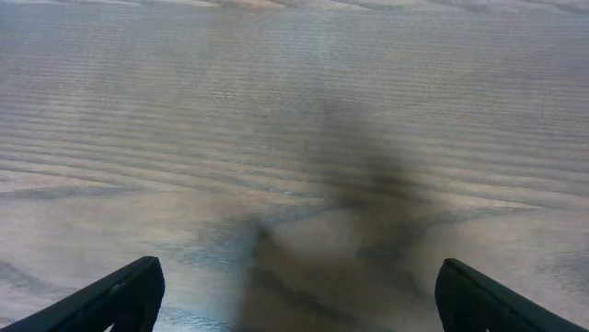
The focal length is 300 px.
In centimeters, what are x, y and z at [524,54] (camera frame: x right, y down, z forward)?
(18.0, -8.9, 23.5)

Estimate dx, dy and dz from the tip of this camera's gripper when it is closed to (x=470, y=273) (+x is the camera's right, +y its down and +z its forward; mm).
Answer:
(48, -5, -15)

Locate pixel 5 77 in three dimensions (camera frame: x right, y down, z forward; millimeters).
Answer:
(-234, -71, 239)

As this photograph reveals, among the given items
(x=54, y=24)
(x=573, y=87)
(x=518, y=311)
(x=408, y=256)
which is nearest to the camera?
(x=518, y=311)

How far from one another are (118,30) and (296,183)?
8.42 inches

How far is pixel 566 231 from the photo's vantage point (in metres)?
0.17

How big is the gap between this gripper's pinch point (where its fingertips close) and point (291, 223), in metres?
0.09

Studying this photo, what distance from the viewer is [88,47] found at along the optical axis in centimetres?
25.1

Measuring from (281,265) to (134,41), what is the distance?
8.78 inches

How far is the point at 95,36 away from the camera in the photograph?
0.844 feet

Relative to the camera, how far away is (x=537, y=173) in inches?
7.49

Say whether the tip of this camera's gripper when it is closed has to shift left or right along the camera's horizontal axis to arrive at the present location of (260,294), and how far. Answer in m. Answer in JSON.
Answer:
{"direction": "left", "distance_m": 0.019}

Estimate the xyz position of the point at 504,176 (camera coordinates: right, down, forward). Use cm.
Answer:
(13.3, 0.6, 19.0)

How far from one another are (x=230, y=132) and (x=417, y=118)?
13.2 cm

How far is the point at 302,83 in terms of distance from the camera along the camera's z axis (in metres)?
0.23

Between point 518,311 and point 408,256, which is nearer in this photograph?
point 518,311

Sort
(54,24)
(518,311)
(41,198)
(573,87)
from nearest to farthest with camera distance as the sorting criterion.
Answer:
(518,311) < (41,198) < (573,87) < (54,24)

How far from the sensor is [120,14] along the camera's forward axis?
269 mm

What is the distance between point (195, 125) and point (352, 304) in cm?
15.5

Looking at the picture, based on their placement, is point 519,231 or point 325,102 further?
point 325,102

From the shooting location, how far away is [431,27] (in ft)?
0.82

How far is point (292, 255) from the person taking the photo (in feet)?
0.56

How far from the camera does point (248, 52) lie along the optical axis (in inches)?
9.59

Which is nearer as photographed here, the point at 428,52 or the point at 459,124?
the point at 459,124

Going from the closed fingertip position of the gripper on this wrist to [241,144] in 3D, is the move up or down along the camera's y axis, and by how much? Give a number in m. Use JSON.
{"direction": "up", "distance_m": 0.049}

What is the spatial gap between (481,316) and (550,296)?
0.423ft

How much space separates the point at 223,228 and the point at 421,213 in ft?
0.39
